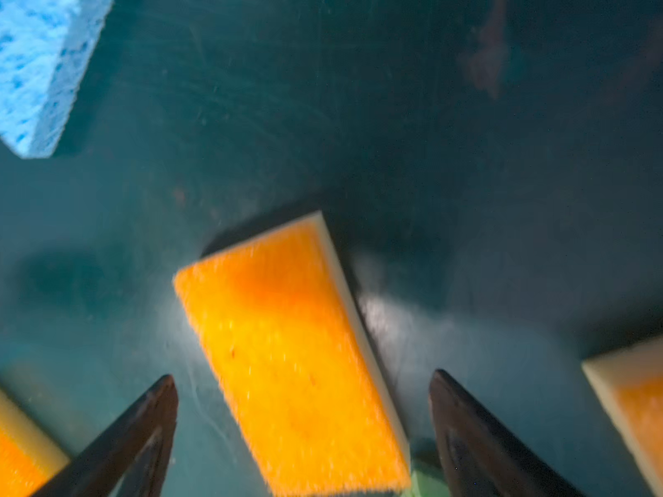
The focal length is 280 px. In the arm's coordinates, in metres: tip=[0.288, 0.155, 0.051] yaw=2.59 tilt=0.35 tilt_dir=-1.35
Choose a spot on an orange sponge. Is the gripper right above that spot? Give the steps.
Orange sponge: pixel (266, 299)
Going straight down, the gripper lands at: (306, 349)
Gap right in the image ≈ -0.017 m
Gap up in the image ≈ 0.019 m
Image right, in the arm's axes = (cos(yaw), sin(yaw)) = (cos(2.59), sin(2.59)) = (-0.852, 0.524)
Image up, in the arm's axes = (-sin(yaw), cos(yaw)) = (-0.524, -0.852)
Move = gap right × image right + gap up × image up = -0.017 × (-0.852, 0.524) + 0.019 × (-0.524, -0.852) = (0.005, -0.025) m
Goal = tip + move = (0.288, 0.155) + (0.005, -0.025) = (0.293, 0.130) m
Length of the move = √(0.005² + (-0.025)²) = 0.025 m
Lined up (within 0.02 m)? 0.025 ≥ 0.02, so no
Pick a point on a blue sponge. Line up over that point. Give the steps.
Blue sponge: pixel (6, 52)
Going straight down, the gripper lands at: (306, 349)
Gap right in the image ≈ -0.141 m
Gap up in the image ≈ 0.114 m
Image right, in the arm's axes = (cos(yaw), sin(yaw)) = (cos(2.59), sin(2.59)) = (-0.852, 0.524)
Image up, in the arm's axes = (-sin(yaw), cos(yaw)) = (-0.524, -0.852)
Move = gap right × image right + gap up × image up = -0.141 × (-0.852, 0.524) + 0.114 × (-0.524, -0.852) = (0.060, -0.171) m
Goal = tip + move = (0.288, 0.155) + (0.060, -0.171) = (0.348, -0.016) m
Length of the move = √(0.060² + (-0.171)²) = 0.181 m
Lined up already (within 0.02 m)? 0.181 ≥ 0.02, so no
